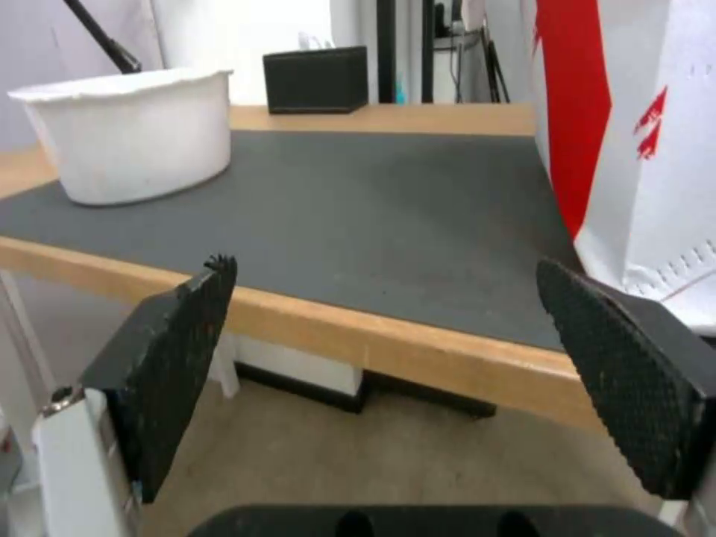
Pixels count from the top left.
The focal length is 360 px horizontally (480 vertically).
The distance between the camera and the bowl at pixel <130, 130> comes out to 371mm.
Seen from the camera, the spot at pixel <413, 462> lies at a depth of 1076mm.
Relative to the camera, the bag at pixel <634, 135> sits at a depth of 181mm.
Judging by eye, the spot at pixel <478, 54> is 2642mm from the camera.
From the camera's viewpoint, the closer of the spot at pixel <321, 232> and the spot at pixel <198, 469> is the spot at pixel <321, 232>.
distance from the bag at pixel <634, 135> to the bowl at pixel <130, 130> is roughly 422mm
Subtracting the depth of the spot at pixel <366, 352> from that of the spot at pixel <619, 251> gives -46mm.
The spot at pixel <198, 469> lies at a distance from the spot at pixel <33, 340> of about 520mm.
